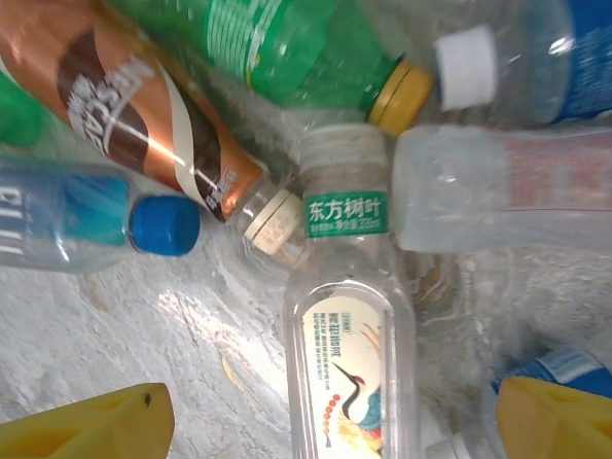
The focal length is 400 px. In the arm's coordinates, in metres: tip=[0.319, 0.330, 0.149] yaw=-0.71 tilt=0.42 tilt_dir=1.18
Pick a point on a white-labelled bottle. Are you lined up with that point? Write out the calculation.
White-labelled bottle: at (348, 311)
Spot straight below the gripper: (357, 327)
Error right in the picture ≈ -0.004 m
Error up in the picture ≈ 0.007 m
Picture right, in the arm's axes = (cos(yaw), sin(yaw)) = (cos(-0.71), sin(-0.71)) = (0.758, -0.652)
Picture up, in the arm's axes = (-sin(yaw), cos(yaw)) = (0.652, 0.758)
Move = error right × picture right + error up × picture up = -0.004 × (0.758, -0.652) + 0.007 × (0.652, 0.758) = (0.002, 0.008) m
New position = tip + move = (0.319, 0.330) + (0.002, 0.008) = (0.321, 0.338) m
Length of the move = √(0.002² + 0.008²) = 0.008 m
Lined up (within 0.02 m)? 0.008 < 0.02, so yes
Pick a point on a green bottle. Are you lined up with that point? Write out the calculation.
Green bottle: at (312, 54)
Spot straight below the gripper: (357, 327)
Error right in the picture ≈ -0.016 m
Error up in the picture ≈ 0.111 m
Picture right, in the arm's axes = (cos(yaw), sin(yaw)) = (cos(-0.71), sin(-0.71)) = (0.758, -0.652)
Picture up, in the arm's axes = (-sin(yaw), cos(yaw)) = (0.652, 0.758)
Move = error right × picture right + error up × picture up = -0.016 × (0.758, -0.652) + 0.111 × (0.652, 0.758) = (0.060, 0.095) m
New position = tip + move = (0.319, 0.330) + (0.060, 0.095) = (0.379, 0.425) m
Length of the move = √(0.060² + 0.095²) = 0.112 m
Lined up (within 0.02 m)? 0.112 ≥ 0.02, so no
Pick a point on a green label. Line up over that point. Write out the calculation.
Green label: at (348, 213)
Spot straight below the gripper: (357, 327)
Error right in the picture ≈ -0.004 m
Error up in the picture ≈ 0.046 m
Picture right, in the arm's axes = (cos(yaw), sin(yaw)) = (cos(-0.71), sin(-0.71)) = (0.758, -0.652)
Picture up, in the arm's axes = (-sin(yaw), cos(yaw)) = (0.652, 0.758)
Move = error right × picture right + error up × picture up = -0.004 × (0.758, -0.652) + 0.046 × (0.652, 0.758) = (0.027, 0.037) m
New position = tip + move = (0.319, 0.330) + (0.027, 0.037) = (0.346, 0.367) m
Length of the move = √(0.027² + 0.037²) = 0.046 m
Lined up already (within 0.02 m)? 0.046 ≥ 0.02, so no
